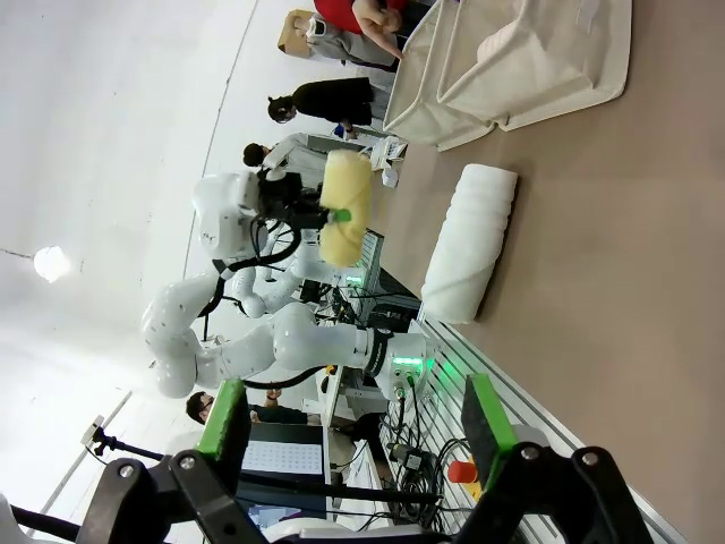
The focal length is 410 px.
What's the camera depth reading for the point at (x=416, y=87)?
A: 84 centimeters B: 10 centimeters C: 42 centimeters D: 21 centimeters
A
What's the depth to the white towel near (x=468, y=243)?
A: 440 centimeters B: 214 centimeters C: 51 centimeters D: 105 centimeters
C
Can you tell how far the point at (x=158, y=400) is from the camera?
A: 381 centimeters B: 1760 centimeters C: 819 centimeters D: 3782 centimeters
A
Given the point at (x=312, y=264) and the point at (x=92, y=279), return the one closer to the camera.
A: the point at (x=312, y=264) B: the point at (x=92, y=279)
A
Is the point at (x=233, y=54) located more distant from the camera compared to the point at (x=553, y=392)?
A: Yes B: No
A
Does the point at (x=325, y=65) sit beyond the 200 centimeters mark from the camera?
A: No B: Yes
B
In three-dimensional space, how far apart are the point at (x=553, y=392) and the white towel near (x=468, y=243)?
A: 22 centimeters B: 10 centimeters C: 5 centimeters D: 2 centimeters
A
